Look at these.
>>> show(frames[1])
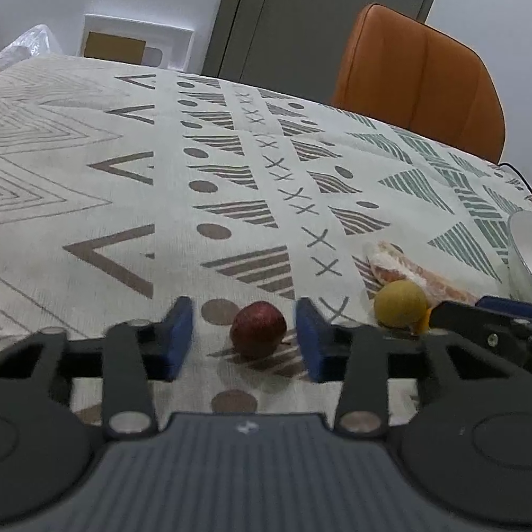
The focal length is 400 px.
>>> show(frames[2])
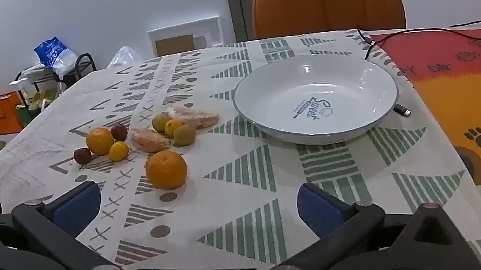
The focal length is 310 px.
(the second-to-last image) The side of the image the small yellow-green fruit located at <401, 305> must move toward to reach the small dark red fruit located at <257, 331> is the left.
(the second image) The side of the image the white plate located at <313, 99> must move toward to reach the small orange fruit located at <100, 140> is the left.
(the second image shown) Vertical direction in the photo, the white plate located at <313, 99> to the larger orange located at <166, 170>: down.
